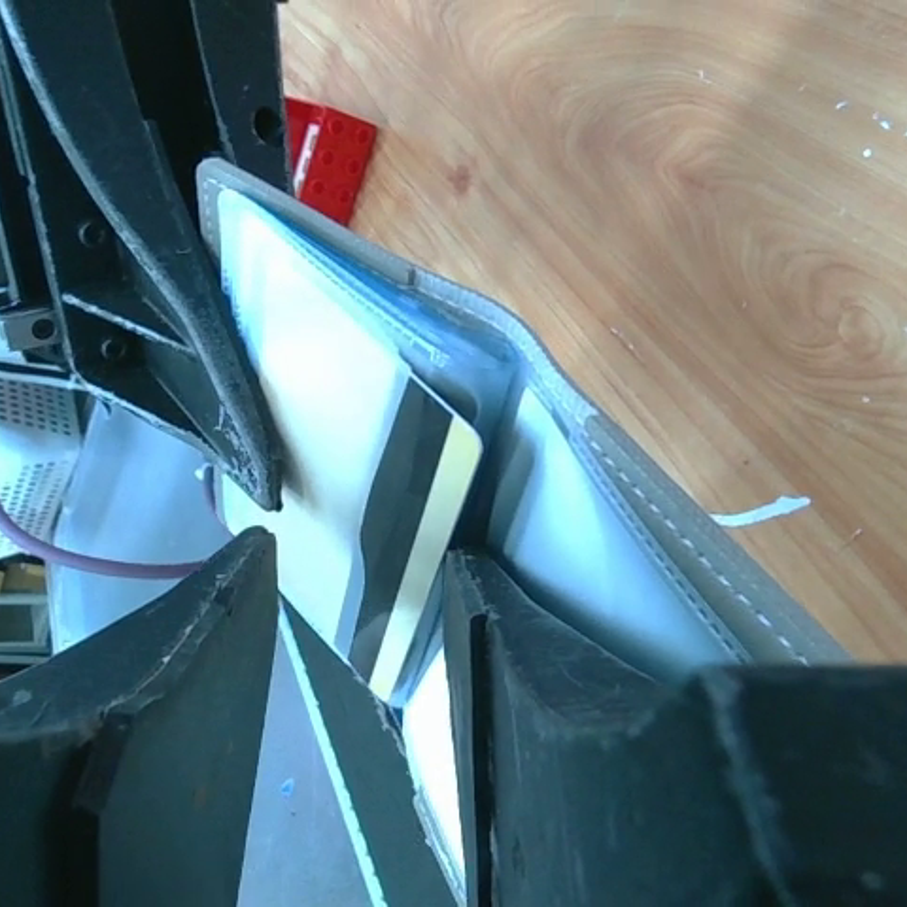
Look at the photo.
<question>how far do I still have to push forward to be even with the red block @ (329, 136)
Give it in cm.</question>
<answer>31.6 cm.</answer>
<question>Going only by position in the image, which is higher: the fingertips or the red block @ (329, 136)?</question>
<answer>The red block @ (329, 136) is higher in the image.</answer>
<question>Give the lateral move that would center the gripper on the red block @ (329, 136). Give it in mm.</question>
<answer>Should be 27 mm to the left.</answer>
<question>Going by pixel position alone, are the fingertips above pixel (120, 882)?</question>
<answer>Yes.</answer>
